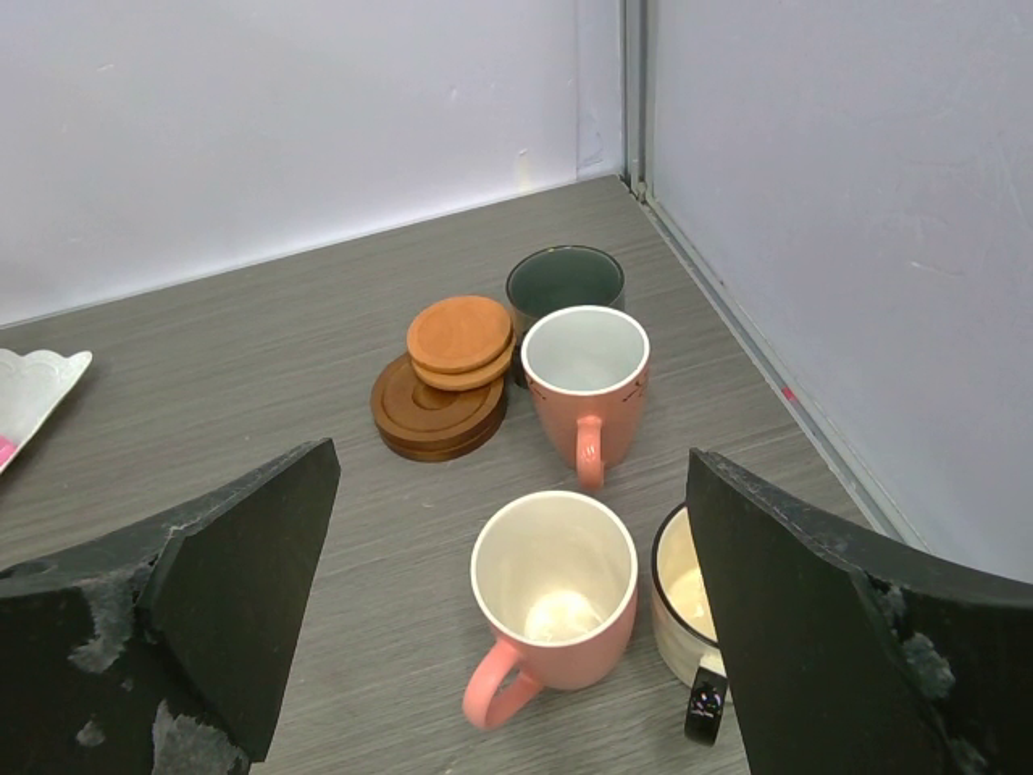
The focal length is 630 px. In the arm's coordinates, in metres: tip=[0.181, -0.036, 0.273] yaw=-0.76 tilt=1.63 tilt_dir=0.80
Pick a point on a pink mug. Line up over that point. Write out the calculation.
Pink mug: at (554, 565)
Where the gripper would land: (591, 754)
Offset right in the image ~ -0.011 m
Offset up in the image ~ 0.086 m
Image right, in the arm's axes = (cos(yaw), sin(yaw)) = (cos(-0.76), sin(-0.76)) = (0.725, -0.689)
Image up, in the arm's axes = (-sin(yaw), cos(yaw)) = (0.689, 0.725)
Move = offset right * image right + offset up * image up = -0.011 * (0.725, -0.689) + 0.086 * (0.689, 0.725) = (0.051, 0.070) m
New position = tip + move = (0.181, -0.036) + (0.051, 0.070) = (0.232, 0.034) m
Length of the move = sqrt(0.051**2 + 0.070**2) = 0.087 m
Already lined up (within 0.02 m)? 0.087 >= 0.02, so no
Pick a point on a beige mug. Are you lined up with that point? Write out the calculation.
Beige mug: at (683, 622)
Where the gripper would land: (591, 754)
Offset right in the image ~ 0.053 m
Offset up in the image ~ 0.038 m
Image right, in the arm's axes = (cos(yaw), sin(yaw)) = (cos(-0.76), sin(-0.76)) = (0.725, -0.689)
Image up, in the arm's axes = (-sin(yaw), cos(yaw)) = (0.689, 0.725)
Move = offset right * image right + offset up * image up = 0.053 * (0.725, -0.689) + 0.038 * (0.689, 0.725) = (0.065, -0.009) m
New position = tip + move = (0.181, -0.036) + (0.065, -0.009) = (0.246, -0.045) m
Length of the move = sqrt(0.065**2 + (-0.009)**2) = 0.066 m
Lined up (within 0.02 m)? 0.066 >= 0.02, so no
